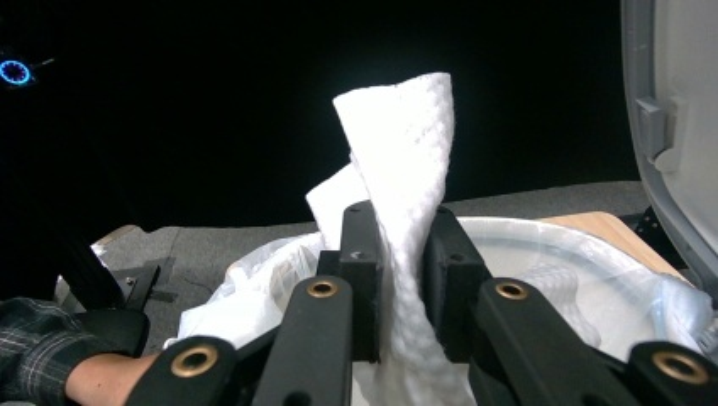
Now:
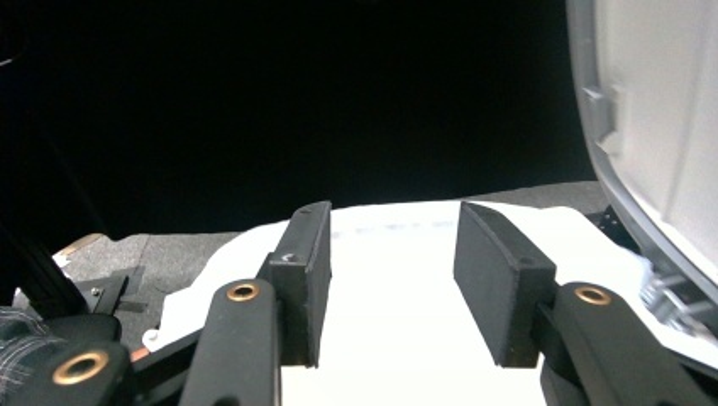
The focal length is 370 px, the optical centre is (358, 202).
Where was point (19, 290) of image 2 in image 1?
[61, 276]
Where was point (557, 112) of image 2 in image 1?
[596, 109]
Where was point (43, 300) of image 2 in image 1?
[82, 287]
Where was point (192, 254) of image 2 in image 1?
[219, 247]
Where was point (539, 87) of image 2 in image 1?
[576, 82]
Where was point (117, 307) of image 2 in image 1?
[149, 296]
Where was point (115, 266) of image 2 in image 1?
[148, 256]
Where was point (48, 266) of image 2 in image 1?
[86, 255]
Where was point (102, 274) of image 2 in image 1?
[136, 264]
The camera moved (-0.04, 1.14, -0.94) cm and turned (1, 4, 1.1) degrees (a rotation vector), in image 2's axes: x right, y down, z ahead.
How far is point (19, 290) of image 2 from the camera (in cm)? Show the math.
Match in image 1: (61, 276)
Lens distortion: small
Without the rotation = (61, 276) rotated by (-1, -4, -1.1) degrees = (16, 294)
Shift in y = 294 - 290 = 4 px, too small to triangulate
Depth ≈ 117.7 cm
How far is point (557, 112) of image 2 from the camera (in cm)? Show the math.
Match in image 1: (596, 109)
Lens distortion: small
Without the rotation = (596, 109) rotated by (-1, -4, -1.1) degrees = (558, 115)
Shift in y = 115 - 112 = 3 px, too small to triangulate
Depth ≈ 126.8 cm
